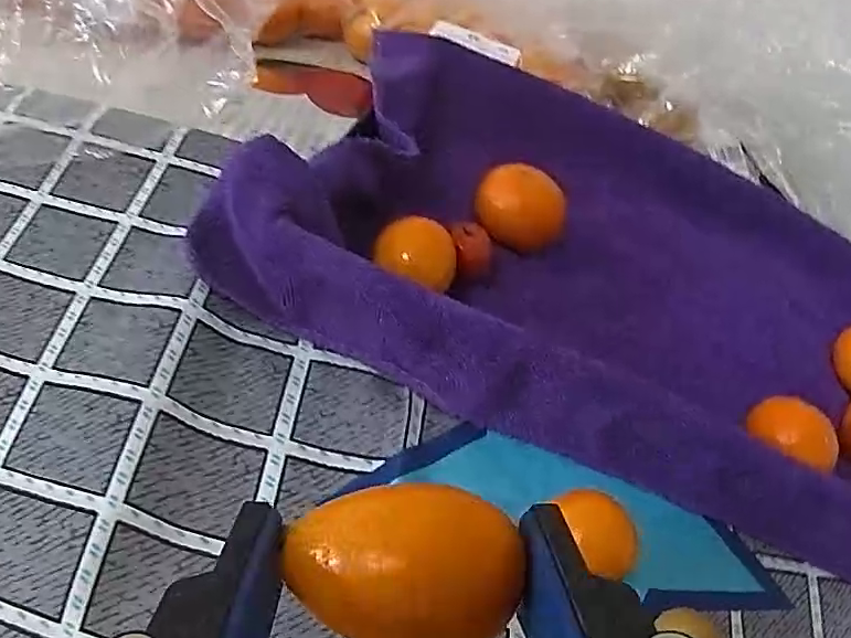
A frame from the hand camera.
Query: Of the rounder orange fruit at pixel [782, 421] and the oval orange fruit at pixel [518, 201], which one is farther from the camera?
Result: The oval orange fruit
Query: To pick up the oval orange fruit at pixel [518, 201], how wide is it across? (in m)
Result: ~0.041 meters
